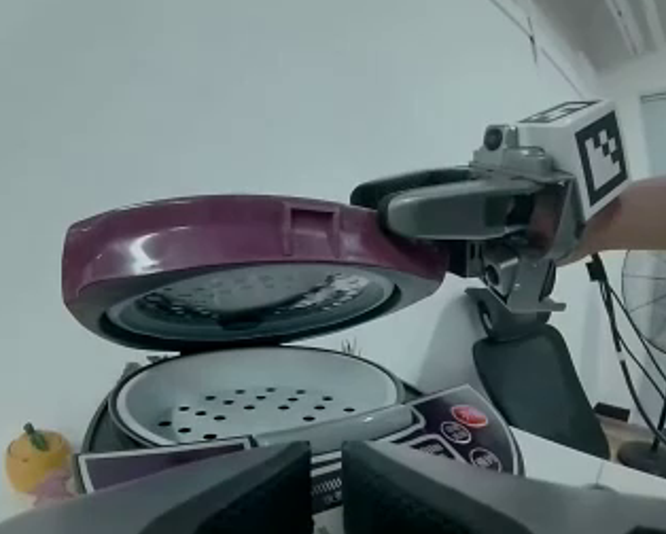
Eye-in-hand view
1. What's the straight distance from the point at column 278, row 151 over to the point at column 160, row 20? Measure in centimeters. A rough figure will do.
32 centimeters
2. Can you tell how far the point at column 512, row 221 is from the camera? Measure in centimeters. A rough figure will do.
20 centimeters
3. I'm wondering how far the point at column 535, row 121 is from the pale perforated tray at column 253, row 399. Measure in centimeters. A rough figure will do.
35 centimeters
